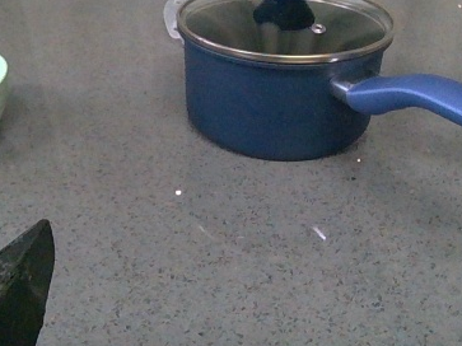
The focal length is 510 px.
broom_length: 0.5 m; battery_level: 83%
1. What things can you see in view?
A lidded pot, part of a pale rounded object, a pale item behind the pot, a grey countertop and a black gripper finger
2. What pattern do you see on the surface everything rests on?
Fine dark speckles
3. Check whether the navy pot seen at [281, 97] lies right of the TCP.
Yes
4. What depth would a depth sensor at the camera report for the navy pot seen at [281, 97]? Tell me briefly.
In this image, the depth of the navy pot seen at [281, 97] is roughly 35.0 centimeters.
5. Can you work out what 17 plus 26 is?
43
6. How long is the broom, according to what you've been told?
0.5 m
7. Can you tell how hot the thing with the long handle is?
No, I can't tell its temperature from a photo.
